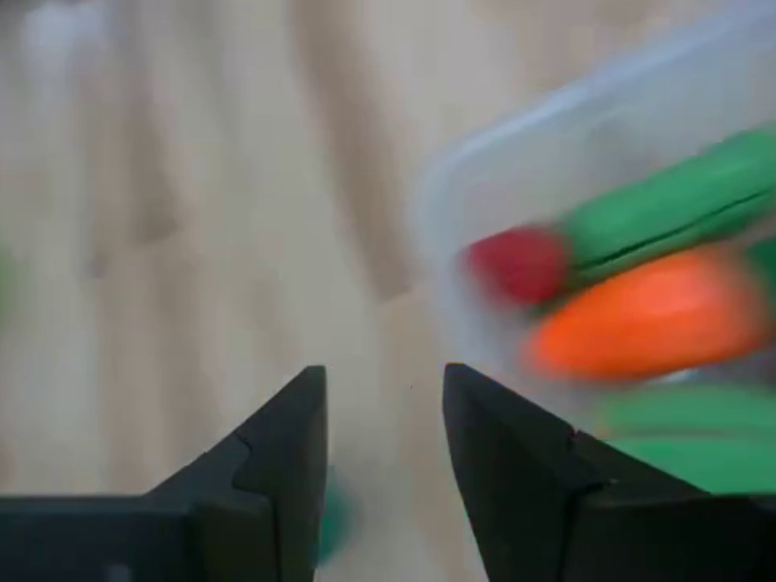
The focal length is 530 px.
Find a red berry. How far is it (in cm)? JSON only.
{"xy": [516, 259], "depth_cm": 19.1}
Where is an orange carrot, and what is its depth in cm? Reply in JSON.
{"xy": [674, 316], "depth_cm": 16.7}
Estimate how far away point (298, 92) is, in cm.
29.6
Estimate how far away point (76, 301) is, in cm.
33.3
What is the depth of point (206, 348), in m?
0.285
